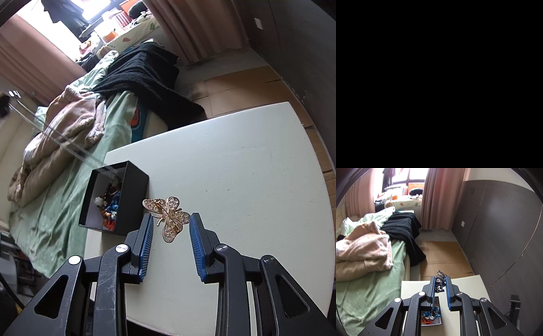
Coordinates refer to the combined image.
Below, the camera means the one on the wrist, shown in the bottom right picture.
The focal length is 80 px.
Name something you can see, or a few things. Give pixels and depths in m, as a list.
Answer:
- floor (443, 256): 1.118 m
- black jewelry box (440, 322): 0.215 m
- dark beaded pendant (440, 282): 0.126 m
- dark panelled wall (504, 232): 0.502 m

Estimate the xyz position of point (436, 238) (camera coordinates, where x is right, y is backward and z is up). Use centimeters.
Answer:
(-7.4, -138.7, 33.6)

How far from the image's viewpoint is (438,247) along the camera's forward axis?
4.066 ft

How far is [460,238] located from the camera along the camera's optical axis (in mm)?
1297

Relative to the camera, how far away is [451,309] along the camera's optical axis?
66 millimetres

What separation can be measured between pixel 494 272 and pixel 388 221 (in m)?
1.29

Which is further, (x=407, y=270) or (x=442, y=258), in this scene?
(x=442, y=258)

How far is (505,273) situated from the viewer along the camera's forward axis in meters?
0.51

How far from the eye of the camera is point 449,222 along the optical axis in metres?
1.47

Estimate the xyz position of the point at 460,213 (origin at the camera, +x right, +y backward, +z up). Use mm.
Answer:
(361, -1235, 777)

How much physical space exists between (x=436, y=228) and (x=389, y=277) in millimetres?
1403

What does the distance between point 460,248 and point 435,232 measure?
61.0 centimetres

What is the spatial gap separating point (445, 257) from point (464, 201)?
38.87 inches

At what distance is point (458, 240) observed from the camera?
137.5cm

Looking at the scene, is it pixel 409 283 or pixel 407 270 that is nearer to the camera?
pixel 409 283

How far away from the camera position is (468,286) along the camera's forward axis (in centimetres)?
37.2

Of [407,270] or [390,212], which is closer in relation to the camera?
[407,270]

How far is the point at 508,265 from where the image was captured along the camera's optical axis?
48.4 centimetres
